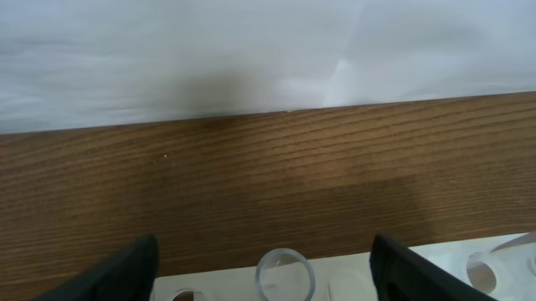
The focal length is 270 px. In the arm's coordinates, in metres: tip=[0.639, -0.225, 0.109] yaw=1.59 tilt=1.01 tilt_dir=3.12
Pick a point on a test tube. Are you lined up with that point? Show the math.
Test tube: at (285, 273)
Going straight down, the gripper lands at: (259, 280)
Offset right in the picture ≈ 0.017 m
Offset up in the picture ≈ 0.006 m
Picture right, in the arm's axes = (cos(yaw), sin(yaw)) = (cos(1.59), sin(1.59)) = (-0.019, 1.000)
Picture up, in the arm's axes = (-sin(yaw), cos(yaw)) = (-1.000, -0.019)
Move = offset right × picture right + offset up × picture up = 0.017 × (-0.019, 1.000) + 0.006 × (-1.000, -0.019) = (-0.006, 0.017) m
New position = tip + move = (0.639, -0.225) + (-0.006, 0.017) = (0.633, -0.208) m
Length of the move = √((-0.006)² + 0.017²) = 0.018 m
Lined up (within 0.02 m)? 0.018 < 0.02, so yes
